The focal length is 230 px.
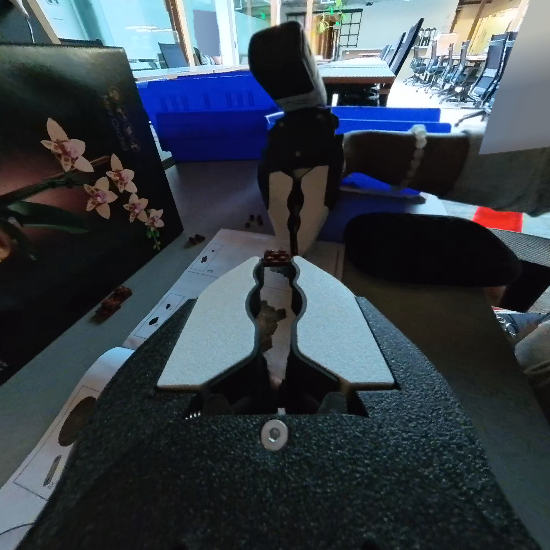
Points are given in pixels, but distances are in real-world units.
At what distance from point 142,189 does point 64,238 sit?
0.298ft

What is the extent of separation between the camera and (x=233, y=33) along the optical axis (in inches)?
188.11

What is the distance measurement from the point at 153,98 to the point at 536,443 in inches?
27.74

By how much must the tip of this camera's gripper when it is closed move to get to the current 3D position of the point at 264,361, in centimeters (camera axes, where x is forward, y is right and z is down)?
(4.1, -0.9, 7.8)

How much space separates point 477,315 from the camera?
0.22 meters

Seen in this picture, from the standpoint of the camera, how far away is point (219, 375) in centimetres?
6.6

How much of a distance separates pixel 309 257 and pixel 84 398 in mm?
240

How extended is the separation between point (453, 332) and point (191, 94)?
595mm

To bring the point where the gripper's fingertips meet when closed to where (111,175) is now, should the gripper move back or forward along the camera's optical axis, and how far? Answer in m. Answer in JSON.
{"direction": "forward", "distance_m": 0.073}

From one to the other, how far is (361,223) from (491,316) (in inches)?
6.57

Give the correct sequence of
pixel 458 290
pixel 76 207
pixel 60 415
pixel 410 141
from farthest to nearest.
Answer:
pixel 410 141 → pixel 458 290 → pixel 76 207 → pixel 60 415

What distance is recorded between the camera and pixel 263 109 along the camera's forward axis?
0.49 m

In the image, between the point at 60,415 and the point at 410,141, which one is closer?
the point at 60,415

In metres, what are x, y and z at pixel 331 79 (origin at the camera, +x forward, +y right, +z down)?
(1.359, 0.330, -1.153)

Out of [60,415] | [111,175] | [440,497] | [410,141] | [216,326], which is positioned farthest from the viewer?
[410,141]

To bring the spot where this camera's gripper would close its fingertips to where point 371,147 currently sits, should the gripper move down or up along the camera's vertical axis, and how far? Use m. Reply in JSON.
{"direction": "up", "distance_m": 0.146}

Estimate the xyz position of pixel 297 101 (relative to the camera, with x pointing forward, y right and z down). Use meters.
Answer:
(0.222, 0.022, -0.167)

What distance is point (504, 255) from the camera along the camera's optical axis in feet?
0.83

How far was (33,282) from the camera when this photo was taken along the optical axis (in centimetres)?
18.0

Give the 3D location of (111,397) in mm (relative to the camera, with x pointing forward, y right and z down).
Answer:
(61, -43, 32)

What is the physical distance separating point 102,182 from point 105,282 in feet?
0.32

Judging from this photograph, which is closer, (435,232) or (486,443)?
(486,443)

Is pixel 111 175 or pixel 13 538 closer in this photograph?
pixel 13 538

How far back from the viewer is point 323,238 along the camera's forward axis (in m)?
0.32

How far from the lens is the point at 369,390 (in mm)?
62

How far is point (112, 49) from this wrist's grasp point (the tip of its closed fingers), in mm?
234

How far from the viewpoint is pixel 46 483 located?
13.4 centimetres
